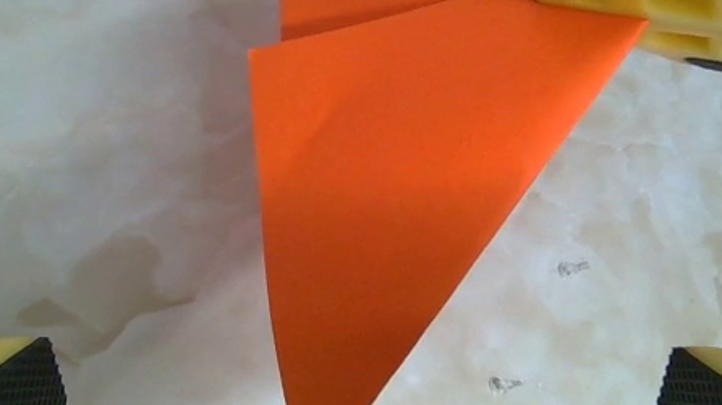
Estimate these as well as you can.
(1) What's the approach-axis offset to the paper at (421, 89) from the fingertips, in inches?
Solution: 1.9 inches
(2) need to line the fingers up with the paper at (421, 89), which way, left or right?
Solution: Right
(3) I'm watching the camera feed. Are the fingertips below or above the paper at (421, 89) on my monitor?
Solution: Below
